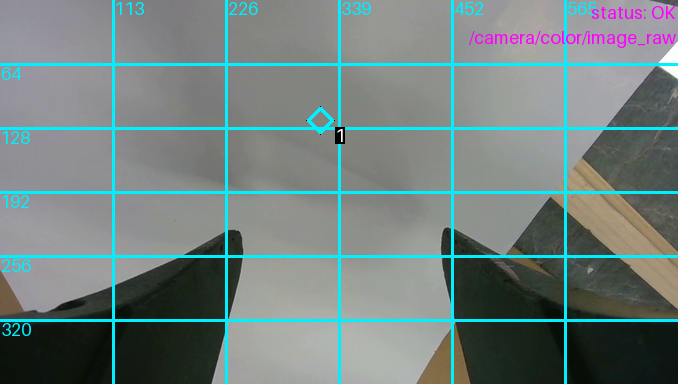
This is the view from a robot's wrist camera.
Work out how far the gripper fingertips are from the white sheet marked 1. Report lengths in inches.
2.1
